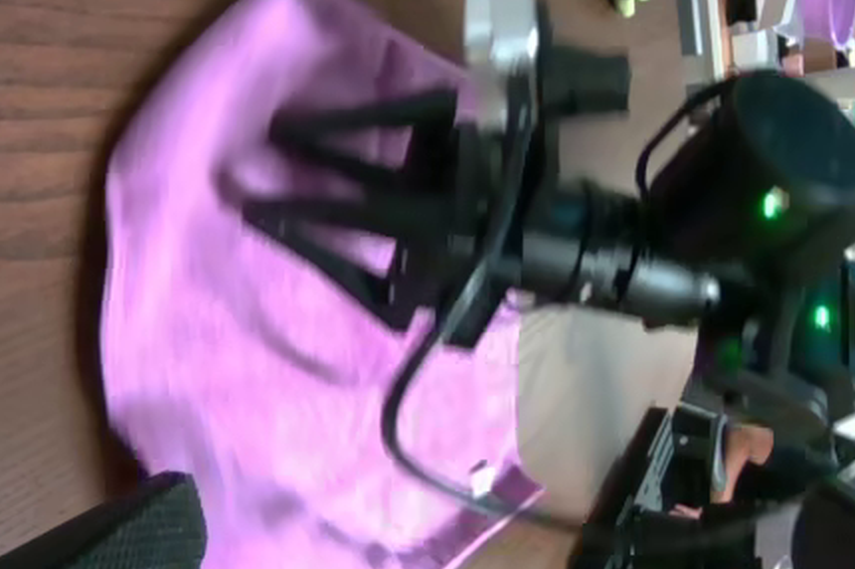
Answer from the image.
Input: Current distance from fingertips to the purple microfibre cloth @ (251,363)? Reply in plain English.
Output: The straight-line distance between the gripper tips and the purple microfibre cloth @ (251,363) is 20.2 cm.
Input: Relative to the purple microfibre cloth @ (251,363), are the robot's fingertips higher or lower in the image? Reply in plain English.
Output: In the image, the robot's fingertips appear lower than the purple microfibre cloth @ (251,363).
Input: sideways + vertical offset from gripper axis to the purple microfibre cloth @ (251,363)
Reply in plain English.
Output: To line the gripper up with the purple microfibre cloth @ (251,363) in its own frame, it should move 10.1 cm left and 7.9 cm down.
